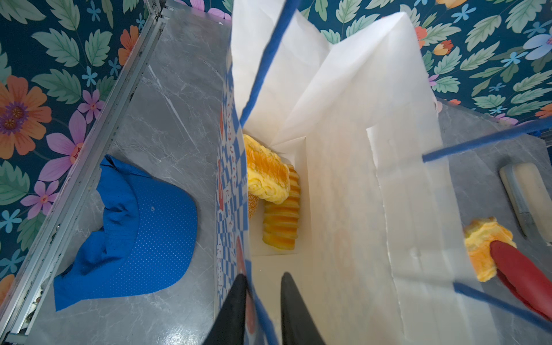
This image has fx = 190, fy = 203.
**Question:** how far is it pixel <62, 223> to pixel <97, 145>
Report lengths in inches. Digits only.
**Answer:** 5.5

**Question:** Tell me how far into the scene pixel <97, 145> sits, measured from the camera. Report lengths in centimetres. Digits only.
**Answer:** 37.2

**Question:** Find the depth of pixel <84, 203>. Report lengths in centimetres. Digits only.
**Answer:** 32.4

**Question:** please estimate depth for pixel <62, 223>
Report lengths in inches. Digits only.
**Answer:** 12.9

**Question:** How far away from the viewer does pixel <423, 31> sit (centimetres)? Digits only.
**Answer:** 43.4

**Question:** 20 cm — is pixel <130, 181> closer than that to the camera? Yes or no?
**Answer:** no

